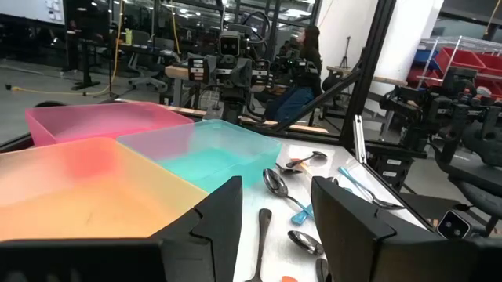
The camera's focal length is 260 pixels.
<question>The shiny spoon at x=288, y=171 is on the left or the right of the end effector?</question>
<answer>right</answer>
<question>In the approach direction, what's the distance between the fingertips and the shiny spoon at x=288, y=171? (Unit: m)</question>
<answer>0.374</answer>
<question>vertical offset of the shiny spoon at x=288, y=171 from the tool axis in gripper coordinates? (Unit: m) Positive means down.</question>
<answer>0.177</answer>
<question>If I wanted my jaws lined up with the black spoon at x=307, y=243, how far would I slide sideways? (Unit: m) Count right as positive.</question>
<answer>0.058</answer>
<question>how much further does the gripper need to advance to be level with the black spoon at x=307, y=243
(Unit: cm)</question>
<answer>16.2</answer>
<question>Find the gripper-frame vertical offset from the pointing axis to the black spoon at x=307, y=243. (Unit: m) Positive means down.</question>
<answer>0.173</answer>
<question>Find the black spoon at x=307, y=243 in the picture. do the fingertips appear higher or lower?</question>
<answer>higher</answer>
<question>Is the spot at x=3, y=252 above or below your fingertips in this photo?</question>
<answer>below</answer>
